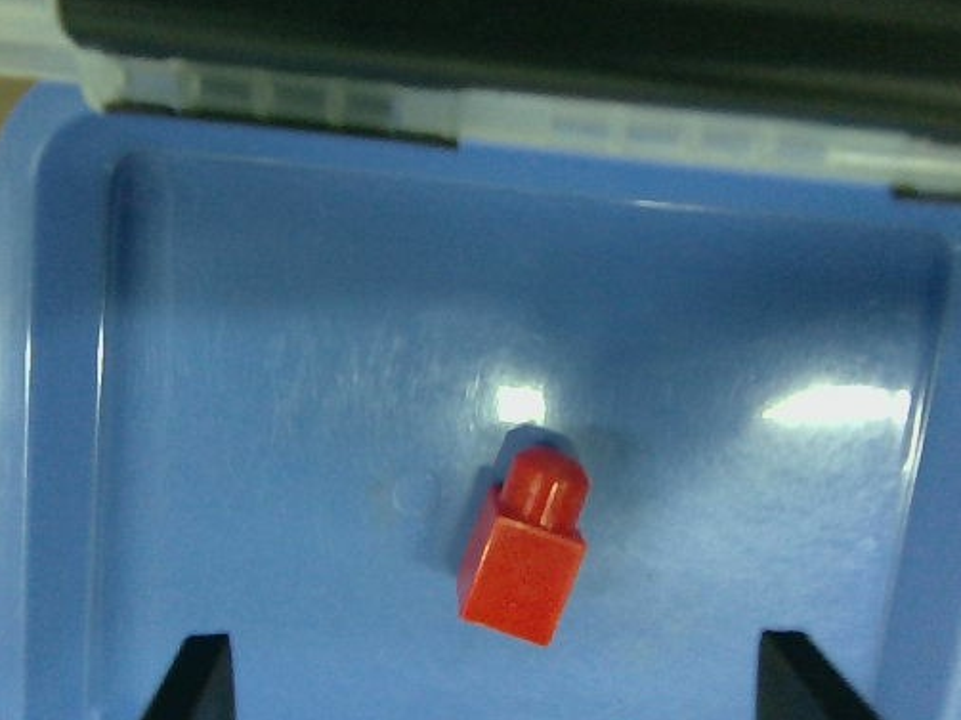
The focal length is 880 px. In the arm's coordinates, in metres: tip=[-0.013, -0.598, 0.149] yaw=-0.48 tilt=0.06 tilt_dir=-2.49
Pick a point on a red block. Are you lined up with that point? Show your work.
Red block: pixel (528, 545)
Spot straight below the gripper: (477, 428)
Error right in the image: about 0.015 m
Error up in the image: about -0.029 m
Image right, in the arm's axes = (cos(yaw), sin(yaw)) = (cos(-0.48), sin(-0.48)) = (0.887, -0.462)
Image up, in the arm's axes = (-sin(yaw), cos(yaw)) = (0.462, 0.887)
Move = error right * image right + error up * image up = 0.015 * (0.887, -0.462) + (-0.029) * (0.462, 0.887) = (0.000, -0.033) m
Goal = tip + move = (-0.013, -0.598) + (0.000, -0.033) = (-0.013, -0.631) m
Length of the move = sqrt(0.000^2 + (-0.033)^2) = 0.033 m
Lined up (within 0.02 m)? 0.033 >= 0.02, so no
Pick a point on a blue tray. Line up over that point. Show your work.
Blue tray: pixel (291, 440)
Spot straight below the gripper: (477, 428)
Error right in the image: about -0.063 m
Error up in the image: about -0.004 m
Image right, in the arm's axes = (cos(yaw), sin(yaw)) = (cos(-0.48), sin(-0.48)) = (0.887, -0.462)
Image up, in the arm's axes = (-sin(yaw), cos(yaw)) = (0.462, 0.887)
Move = error right * image right + error up * image up = -0.063 * (0.887, -0.462) + (-0.004) * (0.462, 0.887) = (-0.058, 0.026) m
Goal = tip + move = (-0.013, -0.598) + (-0.058, 0.026) = (-0.071, -0.572) m
Length of the move = sqrt((-0.058)^2 + 0.026^2) = 0.064 m
Lined up to begin with (within 0.02 m)? 0.064 >= 0.02, so no
